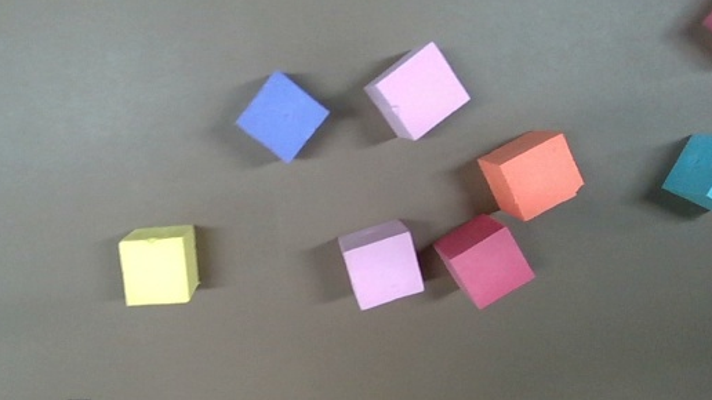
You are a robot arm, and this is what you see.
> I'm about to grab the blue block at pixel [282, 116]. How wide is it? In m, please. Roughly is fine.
0.06m.
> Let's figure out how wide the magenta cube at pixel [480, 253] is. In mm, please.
64mm.
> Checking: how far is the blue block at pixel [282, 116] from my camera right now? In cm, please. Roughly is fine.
46cm.
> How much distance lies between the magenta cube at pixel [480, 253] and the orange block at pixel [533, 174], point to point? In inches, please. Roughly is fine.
3in.
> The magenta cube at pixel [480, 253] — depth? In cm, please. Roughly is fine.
49cm.
